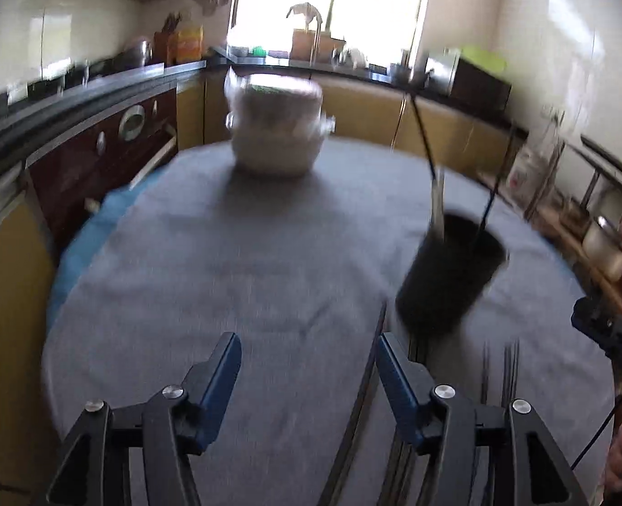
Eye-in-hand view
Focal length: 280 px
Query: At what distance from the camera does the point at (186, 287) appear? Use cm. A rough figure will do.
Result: 25
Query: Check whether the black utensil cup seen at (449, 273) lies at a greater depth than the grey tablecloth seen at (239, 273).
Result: No.
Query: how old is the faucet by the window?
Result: Can't tell its age from a photo.
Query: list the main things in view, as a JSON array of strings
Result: ["table with grey cloth", "black cup", "dark thin sticks", "white container", "faucet", "window", "kitchen counter", "cabinets", "metal pot", "gripper fingers"]
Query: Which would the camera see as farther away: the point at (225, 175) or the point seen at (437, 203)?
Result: point at (225, 175)
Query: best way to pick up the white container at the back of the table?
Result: Grip it gently around the sides and keep it level, since there may be something inside.
